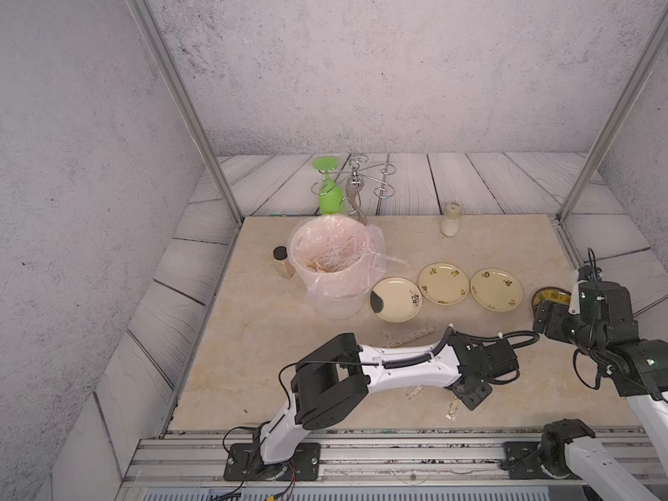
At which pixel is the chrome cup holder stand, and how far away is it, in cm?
(356, 175), 92.5 cm
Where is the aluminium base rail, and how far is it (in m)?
(373, 458), 0.759 m
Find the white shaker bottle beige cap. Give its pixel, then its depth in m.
(451, 227), 1.170 m
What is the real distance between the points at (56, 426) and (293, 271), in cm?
47.6
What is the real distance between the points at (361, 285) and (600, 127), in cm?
83.8
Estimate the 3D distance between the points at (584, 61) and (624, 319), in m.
0.705
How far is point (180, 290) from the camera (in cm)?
92.1
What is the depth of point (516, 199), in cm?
122.4
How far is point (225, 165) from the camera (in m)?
1.103
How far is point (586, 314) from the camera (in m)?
0.534
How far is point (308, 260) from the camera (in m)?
0.917
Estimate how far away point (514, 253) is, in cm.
113.5
